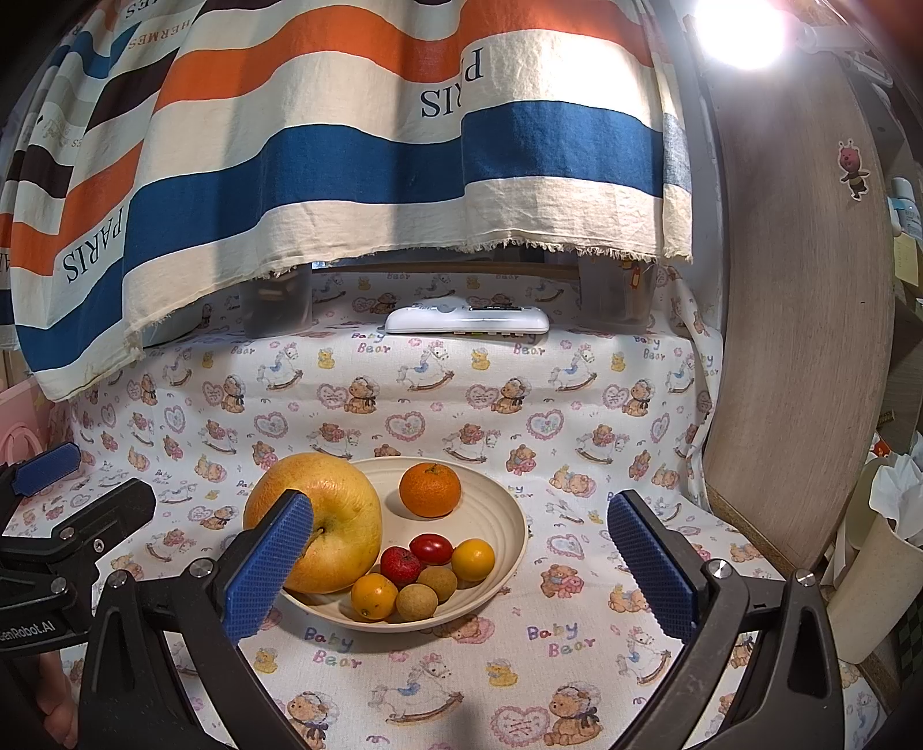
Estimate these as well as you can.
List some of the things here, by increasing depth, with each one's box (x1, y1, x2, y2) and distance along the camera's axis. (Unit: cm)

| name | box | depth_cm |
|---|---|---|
| large yellow apple | [243, 453, 382, 594] | 17.6 |
| small red fruit | [380, 546, 423, 588] | 19.3 |
| small red fruit | [410, 533, 453, 566] | 21.3 |
| beige plate | [283, 456, 528, 633] | 27.7 |
| white remote control | [385, 297, 549, 336] | 29.2 |
| clear plastic container | [239, 264, 312, 339] | 30.8 |
| clear plastic container | [578, 255, 656, 332] | 31.6 |

